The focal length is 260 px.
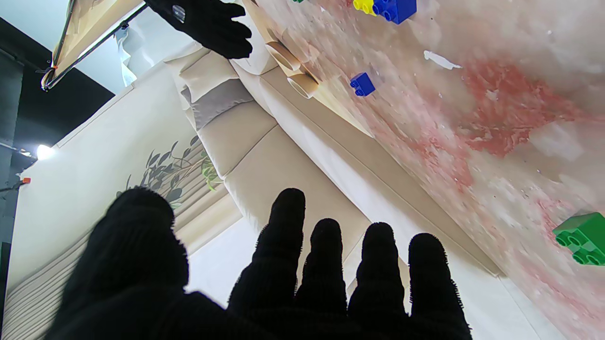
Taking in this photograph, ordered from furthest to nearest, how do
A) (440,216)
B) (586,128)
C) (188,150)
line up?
1. (188,150)
2. (440,216)
3. (586,128)

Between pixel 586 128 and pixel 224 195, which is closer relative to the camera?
pixel 586 128

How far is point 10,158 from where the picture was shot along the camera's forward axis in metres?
2.140

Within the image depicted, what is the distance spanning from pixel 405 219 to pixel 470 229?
107 mm

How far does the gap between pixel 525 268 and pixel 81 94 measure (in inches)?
145.19

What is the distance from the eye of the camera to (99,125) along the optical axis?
0.909m

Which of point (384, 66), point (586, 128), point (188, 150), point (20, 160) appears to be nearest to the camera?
point (586, 128)

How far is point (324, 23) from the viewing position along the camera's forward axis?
1.278 ft

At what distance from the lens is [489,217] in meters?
0.338

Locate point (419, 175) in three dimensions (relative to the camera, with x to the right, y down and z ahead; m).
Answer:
(0.210, 0.003, 0.475)

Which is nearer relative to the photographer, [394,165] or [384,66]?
[384,66]

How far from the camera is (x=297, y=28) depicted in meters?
0.524

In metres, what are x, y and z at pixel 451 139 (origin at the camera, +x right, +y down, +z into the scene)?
(0.167, -0.040, 0.295)

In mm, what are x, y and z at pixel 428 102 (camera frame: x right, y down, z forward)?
(136, -79, 285)

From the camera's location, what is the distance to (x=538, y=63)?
150 mm

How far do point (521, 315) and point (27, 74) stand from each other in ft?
12.372

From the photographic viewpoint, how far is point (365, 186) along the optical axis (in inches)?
21.32

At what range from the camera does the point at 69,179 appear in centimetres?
83.3

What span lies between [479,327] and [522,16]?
17.52 inches

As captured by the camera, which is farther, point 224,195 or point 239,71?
point 239,71

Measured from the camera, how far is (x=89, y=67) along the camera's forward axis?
2.543 m

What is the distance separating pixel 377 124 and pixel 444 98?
0.797ft
